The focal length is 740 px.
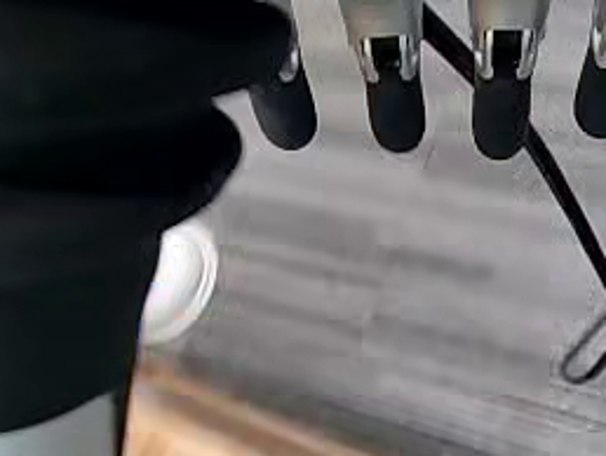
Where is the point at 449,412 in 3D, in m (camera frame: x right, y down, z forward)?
(0.129, 0.164, 0.635)

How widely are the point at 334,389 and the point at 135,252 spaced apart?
2.172 feet

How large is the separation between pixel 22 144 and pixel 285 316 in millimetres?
719

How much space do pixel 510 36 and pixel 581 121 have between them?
4.0 centimetres

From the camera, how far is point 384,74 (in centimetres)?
16.9

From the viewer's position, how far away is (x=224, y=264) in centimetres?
83.0

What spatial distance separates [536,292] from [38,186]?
0.627 metres

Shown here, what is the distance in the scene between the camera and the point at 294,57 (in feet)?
0.549

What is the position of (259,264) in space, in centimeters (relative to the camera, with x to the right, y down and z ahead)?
(-4.5, 4.0, 80.5)

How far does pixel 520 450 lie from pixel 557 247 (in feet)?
0.604

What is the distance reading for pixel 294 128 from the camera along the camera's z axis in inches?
7.70

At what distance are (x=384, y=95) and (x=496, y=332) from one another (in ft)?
1.652

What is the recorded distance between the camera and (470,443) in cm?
61.7

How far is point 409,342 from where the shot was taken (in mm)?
680

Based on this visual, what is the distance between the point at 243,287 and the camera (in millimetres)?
806

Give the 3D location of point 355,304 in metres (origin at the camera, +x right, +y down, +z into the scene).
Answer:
(0.051, 0.075, 0.725)

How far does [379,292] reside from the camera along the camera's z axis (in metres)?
0.715

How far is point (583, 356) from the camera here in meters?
0.594
